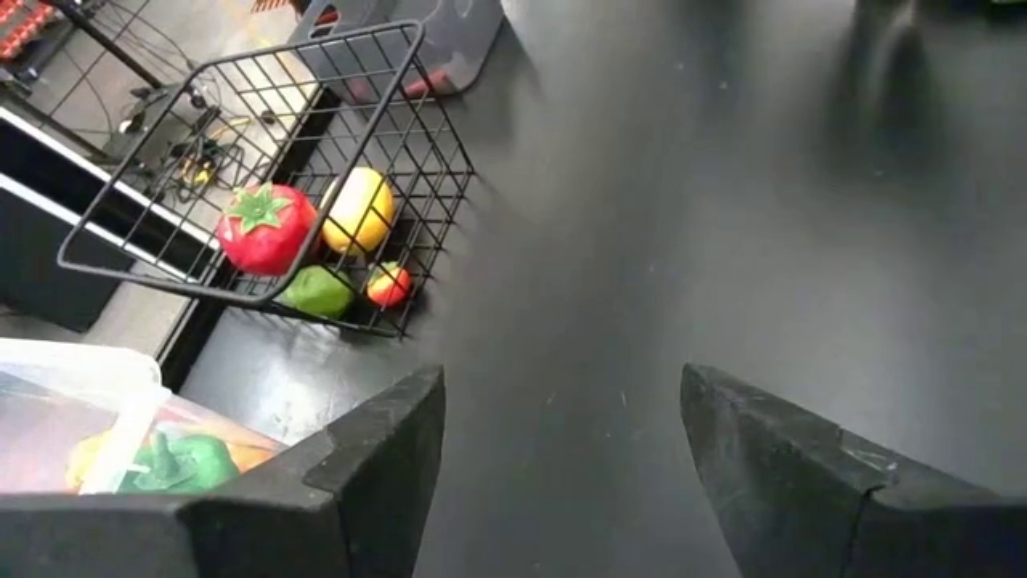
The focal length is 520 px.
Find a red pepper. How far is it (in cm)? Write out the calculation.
Position in the image: (268, 217)
Endpoints: (241, 270), (285, 186)
Size in pixels = sqrt((285 - 241)^2 + (270 - 186)^2) = 95 px
Real size: about 6.9 cm
Distance from the camera = focal length * real size / size in pixels = 520 * 6.9 / 95 = 37.8 cm
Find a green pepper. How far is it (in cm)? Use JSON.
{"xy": [190, 464], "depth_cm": 27.9}
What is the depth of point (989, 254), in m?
0.259
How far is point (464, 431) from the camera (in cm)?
33.2
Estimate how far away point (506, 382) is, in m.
0.337
